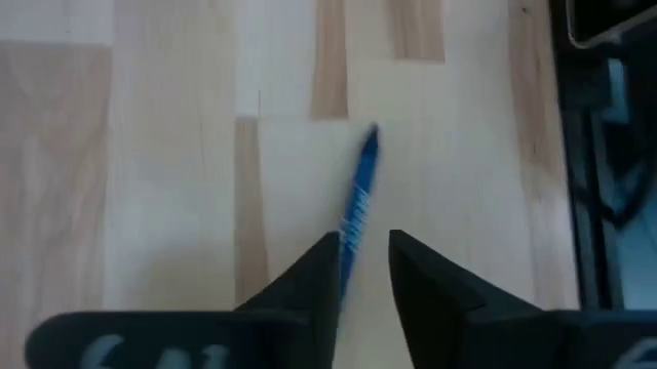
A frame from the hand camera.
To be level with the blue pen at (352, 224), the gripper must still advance 0.015 m.
